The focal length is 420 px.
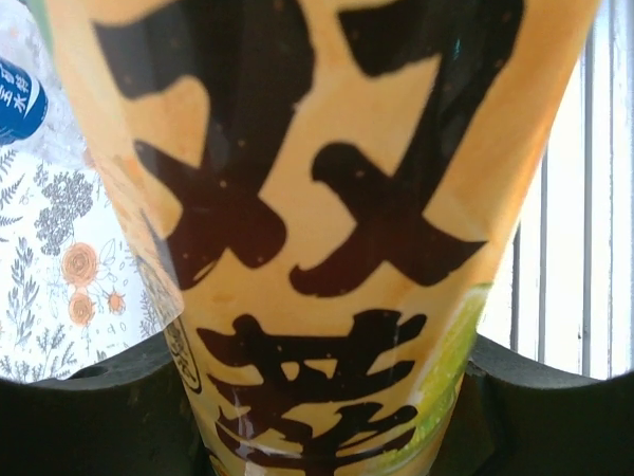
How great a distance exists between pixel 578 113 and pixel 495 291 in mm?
145

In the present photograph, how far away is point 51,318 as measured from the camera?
392 mm

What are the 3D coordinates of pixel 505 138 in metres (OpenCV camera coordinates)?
(0.023, -0.012, 0.050)

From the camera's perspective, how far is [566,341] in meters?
0.293

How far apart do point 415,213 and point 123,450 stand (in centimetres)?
5.5

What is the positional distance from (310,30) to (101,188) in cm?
40.3

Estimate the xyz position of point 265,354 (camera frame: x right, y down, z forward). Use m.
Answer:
(-0.008, 0.018, 0.062)

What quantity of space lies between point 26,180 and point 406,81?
1.555 ft

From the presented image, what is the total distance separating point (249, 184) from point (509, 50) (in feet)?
0.106

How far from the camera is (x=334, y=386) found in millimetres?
66

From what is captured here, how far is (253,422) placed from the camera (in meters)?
0.071

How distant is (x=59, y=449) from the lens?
0.157 feet

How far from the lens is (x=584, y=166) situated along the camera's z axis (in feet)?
0.982

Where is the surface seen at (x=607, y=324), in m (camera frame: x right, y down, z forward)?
(0.206, 0.061, 0.289)

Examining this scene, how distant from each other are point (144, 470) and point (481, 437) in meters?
0.058

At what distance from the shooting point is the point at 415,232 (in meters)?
0.054

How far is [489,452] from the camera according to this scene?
70mm

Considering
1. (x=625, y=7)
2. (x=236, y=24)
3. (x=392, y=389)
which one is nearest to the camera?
(x=236, y=24)

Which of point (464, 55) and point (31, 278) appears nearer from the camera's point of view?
point (464, 55)

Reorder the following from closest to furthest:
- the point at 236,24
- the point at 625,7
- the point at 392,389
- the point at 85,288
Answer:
the point at 236,24 < the point at 392,389 < the point at 625,7 < the point at 85,288

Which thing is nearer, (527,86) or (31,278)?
(527,86)

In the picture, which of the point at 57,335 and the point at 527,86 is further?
the point at 57,335

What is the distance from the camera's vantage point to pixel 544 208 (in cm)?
30.3
